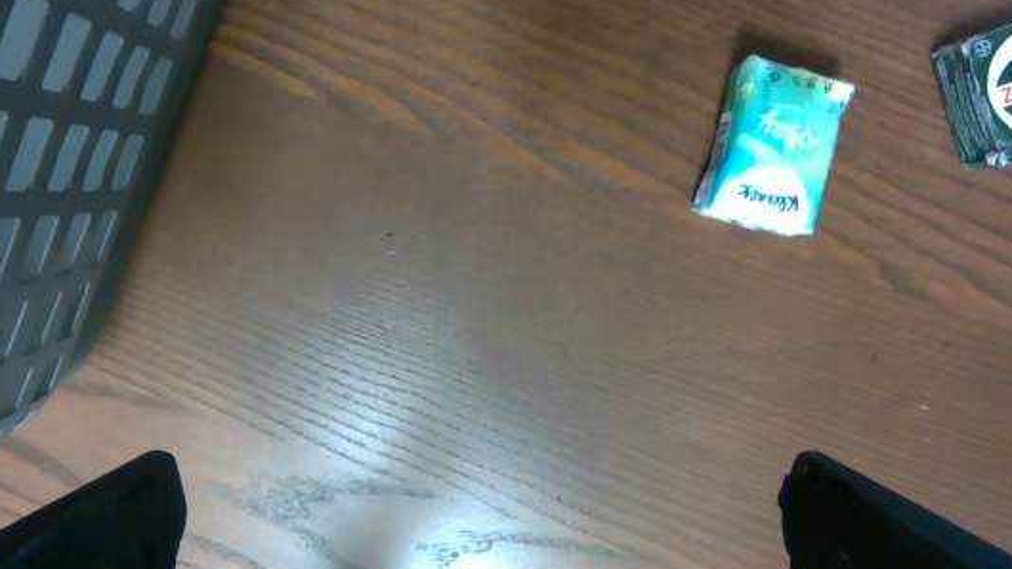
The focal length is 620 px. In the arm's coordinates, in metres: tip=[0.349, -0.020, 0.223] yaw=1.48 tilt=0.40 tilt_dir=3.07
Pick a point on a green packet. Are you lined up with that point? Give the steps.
Green packet: at (1009, 71)
Going straight down, the gripper lands at: (479, 309)
Gap right in the picture ≈ 0.244 m
Gap up in the picture ≈ 0.118 m
Picture right, in the arm's axes = (cos(yaw), sin(yaw)) = (cos(1.48), sin(1.48)) = (0.091, 0.996)
Picture up, in the arm's axes = (-sin(yaw), cos(yaw)) = (-0.996, 0.091)
Move = gap right × picture right + gap up × picture up = 0.244 × (0.091, 0.996) + 0.118 × (-0.996, 0.091) = (-0.095, 0.254) m
New position = tip + move = (0.349, -0.020) + (-0.095, 0.254) = (0.254, 0.234) m
Length of the move = √((-0.095)² + 0.254²) = 0.271 m
Lined up (within 0.02 m)? 0.271 ≥ 0.02, so no
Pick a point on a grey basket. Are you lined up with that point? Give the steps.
Grey basket: at (37, 23)
Going straight down, the gripper lands at: (479, 309)
Gap right in the picture ≈ -0.132 m
Gap up in the picture ≈ 0.100 m
Picture right, in the arm's axes = (cos(yaw), sin(yaw)) = (cos(1.48), sin(1.48)) = (0.091, 0.996)
Picture up, in the arm's axes = (-sin(yaw), cos(yaw)) = (-0.996, 0.091)
Move = gap right × picture right + gap up × picture up = -0.132 × (0.091, 0.996) + 0.100 × (-0.996, 0.091) = (-0.112, -0.122) m
New position = tip + move = (0.349, -0.020) + (-0.112, -0.122) = (0.237, -0.142) m
Length of the move = √((-0.112)² + (-0.122)²) = 0.166 m
Lined up (within 0.02 m)? 0.166 ≥ 0.02, so no
